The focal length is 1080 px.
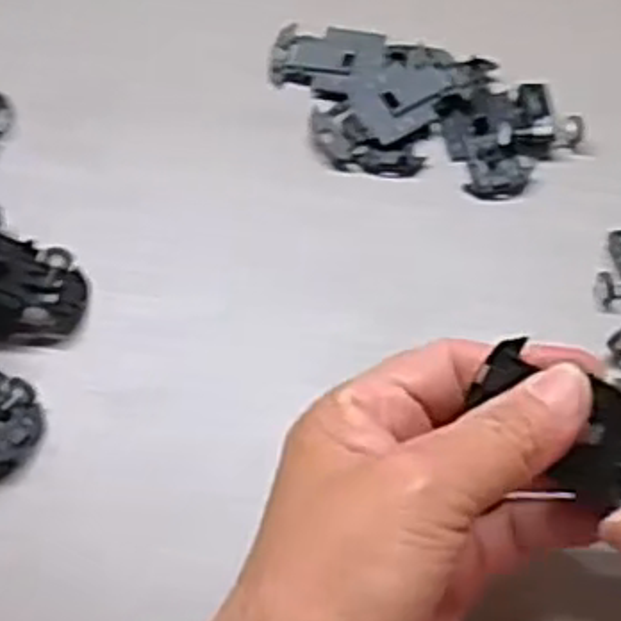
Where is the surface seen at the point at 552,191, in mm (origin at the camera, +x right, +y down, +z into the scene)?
(92, -45, 404)

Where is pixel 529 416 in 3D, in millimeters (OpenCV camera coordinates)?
(56, 27, 274)

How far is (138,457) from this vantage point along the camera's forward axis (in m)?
0.360

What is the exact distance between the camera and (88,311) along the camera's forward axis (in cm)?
38.9

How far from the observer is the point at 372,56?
43.4 centimetres

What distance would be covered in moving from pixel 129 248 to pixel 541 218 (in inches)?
6.06

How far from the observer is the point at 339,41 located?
436mm

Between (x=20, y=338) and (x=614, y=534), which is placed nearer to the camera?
(x=614, y=534)

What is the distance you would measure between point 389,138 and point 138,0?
6.10 inches

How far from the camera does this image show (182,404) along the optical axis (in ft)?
1.220

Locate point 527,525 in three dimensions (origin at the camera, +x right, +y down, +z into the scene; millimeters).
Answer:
(63, 62, 311)

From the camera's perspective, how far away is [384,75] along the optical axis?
0.423 meters

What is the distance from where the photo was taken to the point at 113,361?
0.380 metres

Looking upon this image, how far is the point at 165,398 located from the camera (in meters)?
0.373

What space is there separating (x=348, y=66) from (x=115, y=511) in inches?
7.80

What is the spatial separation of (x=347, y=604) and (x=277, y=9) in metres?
0.314

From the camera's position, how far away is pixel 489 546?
12.24 inches

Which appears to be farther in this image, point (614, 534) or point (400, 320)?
point (400, 320)

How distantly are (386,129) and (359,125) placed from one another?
0.035ft

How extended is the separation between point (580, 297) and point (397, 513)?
166 millimetres
